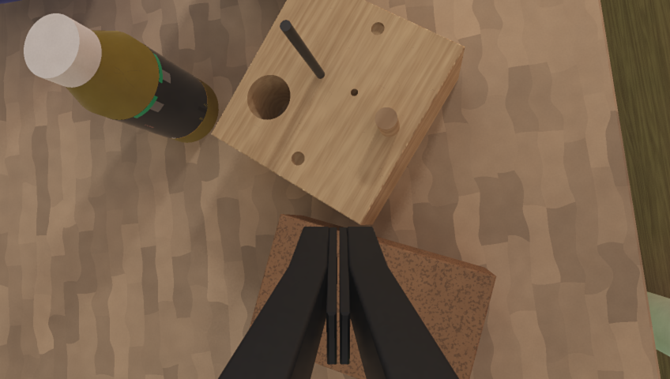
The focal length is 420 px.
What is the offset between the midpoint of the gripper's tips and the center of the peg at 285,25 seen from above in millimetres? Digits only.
93
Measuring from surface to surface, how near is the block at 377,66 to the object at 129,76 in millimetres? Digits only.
30
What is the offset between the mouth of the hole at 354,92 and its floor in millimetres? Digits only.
7
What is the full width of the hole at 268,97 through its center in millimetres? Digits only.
25
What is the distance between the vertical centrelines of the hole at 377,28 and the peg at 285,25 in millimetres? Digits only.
38
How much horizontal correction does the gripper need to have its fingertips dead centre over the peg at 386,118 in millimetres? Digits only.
57
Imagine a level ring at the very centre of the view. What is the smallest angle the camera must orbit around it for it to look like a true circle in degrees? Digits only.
13
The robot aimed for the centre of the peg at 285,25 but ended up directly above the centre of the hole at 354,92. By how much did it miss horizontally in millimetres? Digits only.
22
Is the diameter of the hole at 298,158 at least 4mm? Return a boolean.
true
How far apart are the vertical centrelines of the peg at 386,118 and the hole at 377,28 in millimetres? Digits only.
53
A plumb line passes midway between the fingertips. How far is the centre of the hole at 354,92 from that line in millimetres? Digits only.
77
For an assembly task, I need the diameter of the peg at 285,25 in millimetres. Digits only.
5
